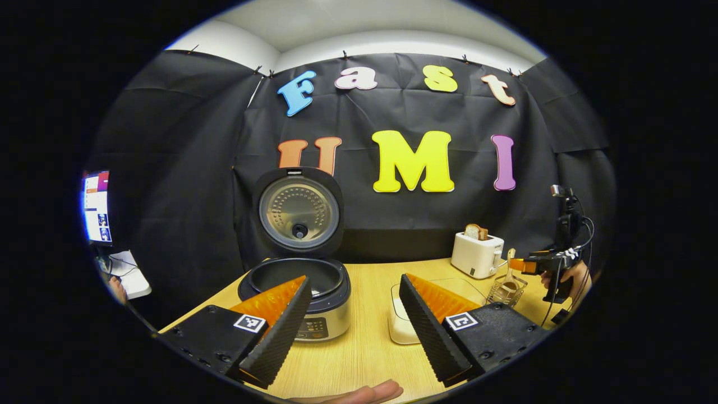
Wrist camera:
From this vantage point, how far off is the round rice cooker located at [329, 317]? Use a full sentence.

The distance between the camera and the round rice cooker located at [329, 317] comes out to 21.8 centimeters.

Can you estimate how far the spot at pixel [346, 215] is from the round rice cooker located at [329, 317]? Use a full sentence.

Measured point to point, the round rice cooker located at [329, 317] and the spot at pixel [346, 215] are 50.9 centimeters apart.

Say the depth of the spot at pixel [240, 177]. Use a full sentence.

The spot at pixel [240, 177] has a depth from the camera of 74.7 centimeters.

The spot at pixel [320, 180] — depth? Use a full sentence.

The distance between the camera and the spot at pixel [320, 180] comes out to 37.1 centimeters.

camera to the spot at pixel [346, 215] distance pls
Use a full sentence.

Along the camera's viewing axis, the spot at pixel [346, 215] is 70.6 centimeters out.

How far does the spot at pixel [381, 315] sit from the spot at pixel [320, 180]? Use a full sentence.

The real-world distance between the spot at pixel [320, 180] and the spot at pixel [381, 315] is approximately 38.3 centimeters.

